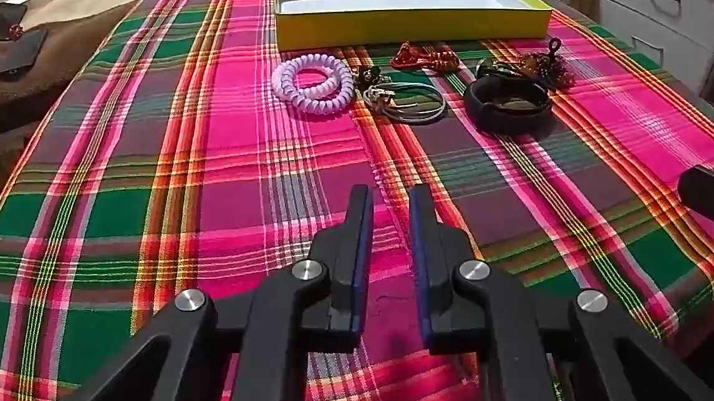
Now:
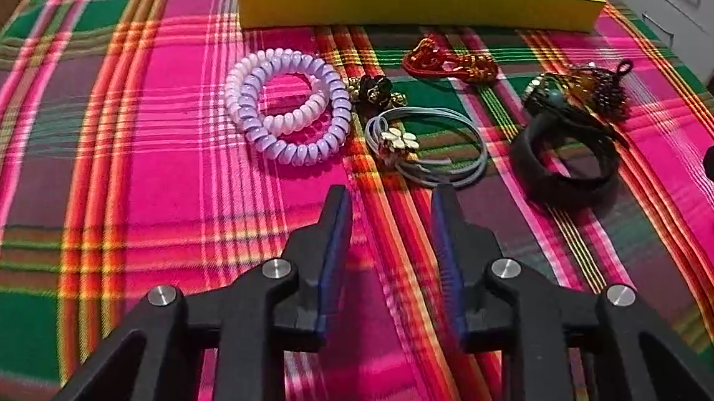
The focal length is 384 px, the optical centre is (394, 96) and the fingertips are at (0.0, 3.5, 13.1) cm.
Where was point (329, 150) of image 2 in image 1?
[339, 105]
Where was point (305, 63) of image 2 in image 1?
[323, 59]
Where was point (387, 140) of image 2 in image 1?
[374, 92]
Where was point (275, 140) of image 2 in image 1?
[304, 98]
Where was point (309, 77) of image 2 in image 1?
[325, 69]
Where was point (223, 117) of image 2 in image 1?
[271, 94]
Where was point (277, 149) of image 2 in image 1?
[305, 103]
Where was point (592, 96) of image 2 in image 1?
[535, 72]
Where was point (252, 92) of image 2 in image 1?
[289, 78]
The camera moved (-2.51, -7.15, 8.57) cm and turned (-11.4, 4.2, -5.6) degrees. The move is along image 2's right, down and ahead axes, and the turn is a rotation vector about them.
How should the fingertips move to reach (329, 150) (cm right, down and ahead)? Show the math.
In image 1: (339, 105)
Lens distortion: small
Without the rotation = (339, 105) rotated by (11.4, -4.2, 5.6) degrees = (312, 21)
Shift in y = 21 - 150 = -129 px
Pixels from centre = 21 - 96 = -75 px
Depth = (focal length * move down - pixels from centre * move ahead) / shift = (384 * (-7.15) - (-75) * 8.57) / (-129) = (-2745.6 - (-642.75)) / (-129) = -2102.85 / (-129) = 16.3 cm
Right of the camera = (x - centre x) * depth / focal length = (329 - 394) * 16.3 / 384 = -2.8 cm
Down from the camera = (y - centre y) * depth / focal length = (150 - 96) * 16.3 / 384 = 2.3 cm
Offset = (right, down, depth) - fingertips = (-2.8, 2.3, 16.3) - (0.0, 3.5, 13.1) = (-2.8, -1.2, 3.2) cm
Between the fingers? no
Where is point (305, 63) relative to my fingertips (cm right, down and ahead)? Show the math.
In image 1: (323, 59)
Lens distortion: small
Without the rotation = (323, 59) rotated by (11.4, -4.2, 5.6) degrees = (298, -31)
Shift in y = -31 - 63 = -94 px
Pixels from centre = -31 - 96 = -127 px
Depth = (focal length * move down - pixels from centre * move ahead) / shift = (384 * (-7.15) - (-127) * 8.57) / (-94) = (-2745.6 - (-1088.39)) / (-94) = -1657.21 / (-94) = 17.6 cm
Right of the camera = (x - centre x) * depth / focal length = (305 - 394) * 17.6 / 384 = -4.1 cm
Down from the camera = (y - centre y) * depth / focal length = (63 - 96) * 17.6 / 384 = -1.5 cm
Offset = (right, down, depth) - fingertips = (-4.1, -1.5, 17.6) - (0.0, 3.5, 13.1) = (-4.1, -5.0, 4.5) cm
Between the fingers? no
